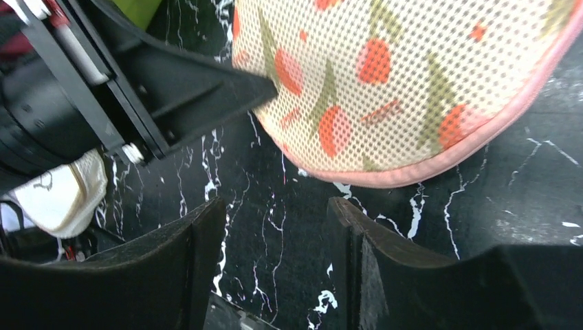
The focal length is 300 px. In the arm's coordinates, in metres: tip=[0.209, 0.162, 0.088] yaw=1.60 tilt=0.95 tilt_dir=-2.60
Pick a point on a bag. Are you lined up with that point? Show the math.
Bag: at (408, 77)
Going straight down, the gripper lands at: (338, 184)
Error right in the image: about 0.056 m
Error up in the image: about 0.059 m
Image right, in the arm's axes = (cos(yaw), sin(yaw)) = (cos(1.60), sin(1.60)) = (-0.029, 1.000)
Image up, in the arm's axes = (-sin(yaw), cos(yaw)) = (-1.000, -0.029)
Move = error right * image right + error up * image up = 0.056 * (-0.029, 1.000) + 0.059 * (-1.000, -0.029) = (-0.061, 0.054) m
New position = tip + move = (0.209, 0.162) + (-0.061, 0.054) = (0.148, 0.216) m
Length of the move = sqrt((-0.061)^2 + 0.054^2) = 0.081 m
Lined up (within 0.02 m)? 0.081 >= 0.02, so no
